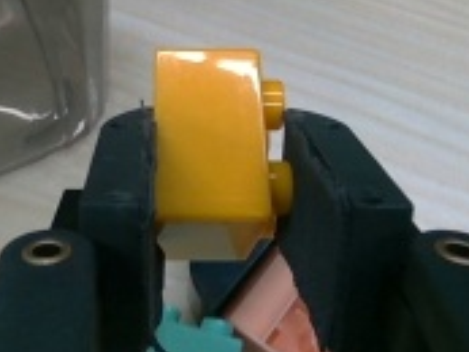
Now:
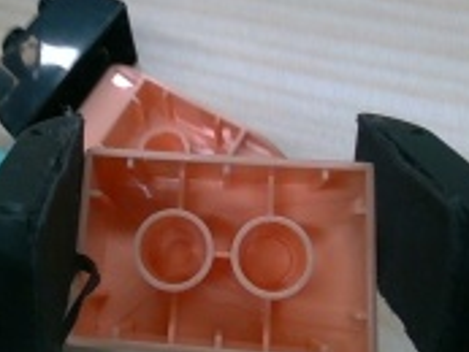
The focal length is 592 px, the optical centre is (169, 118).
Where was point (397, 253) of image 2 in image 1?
on the gripper
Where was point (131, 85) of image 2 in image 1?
hidden
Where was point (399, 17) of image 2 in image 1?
out of view
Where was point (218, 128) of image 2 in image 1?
hidden
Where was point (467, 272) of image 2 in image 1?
on the gripper
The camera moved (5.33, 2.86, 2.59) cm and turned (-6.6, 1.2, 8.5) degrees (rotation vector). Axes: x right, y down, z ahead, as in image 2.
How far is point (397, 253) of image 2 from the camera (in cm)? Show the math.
Same point in image 1: it moves with the camera, so can't triangulate
Depth by eye ≈ 8.5 cm
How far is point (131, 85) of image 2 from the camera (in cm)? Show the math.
Same point in image 1: hidden, so can't triangulate
Depth by eye ≈ 16.2 cm
